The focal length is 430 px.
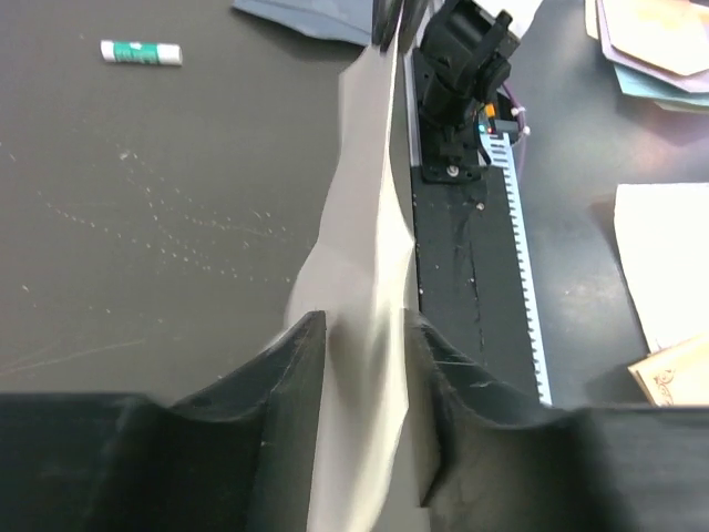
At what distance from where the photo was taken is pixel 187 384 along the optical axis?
0.39 m

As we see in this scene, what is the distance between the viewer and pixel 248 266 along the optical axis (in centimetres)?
43.4

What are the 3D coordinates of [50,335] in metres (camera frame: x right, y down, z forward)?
(-0.278, 0.061, 0.384)

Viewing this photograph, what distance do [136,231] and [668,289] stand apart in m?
0.58

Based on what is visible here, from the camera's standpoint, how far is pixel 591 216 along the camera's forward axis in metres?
0.51

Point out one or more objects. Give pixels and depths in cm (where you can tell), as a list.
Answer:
- white-and-green glue stick [140, 52]: 48.0 cm
- bowed letter [360, 222]
- envelope [316, 17]

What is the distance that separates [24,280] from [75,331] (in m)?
0.07

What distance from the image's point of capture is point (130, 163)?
1.480ft

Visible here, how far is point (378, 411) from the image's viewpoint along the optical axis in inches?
5.94

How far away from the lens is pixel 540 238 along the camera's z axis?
0.49 m

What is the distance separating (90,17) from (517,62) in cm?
53.9

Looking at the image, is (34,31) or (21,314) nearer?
(21,314)

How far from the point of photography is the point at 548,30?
0.61 meters

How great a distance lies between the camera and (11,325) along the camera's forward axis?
1.253 feet

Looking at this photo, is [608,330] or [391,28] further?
[608,330]

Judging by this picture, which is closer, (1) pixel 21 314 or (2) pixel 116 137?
(1) pixel 21 314

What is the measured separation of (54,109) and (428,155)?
41.0 cm

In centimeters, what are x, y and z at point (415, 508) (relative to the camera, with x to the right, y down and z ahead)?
(0.9, 4.0, 7.1)
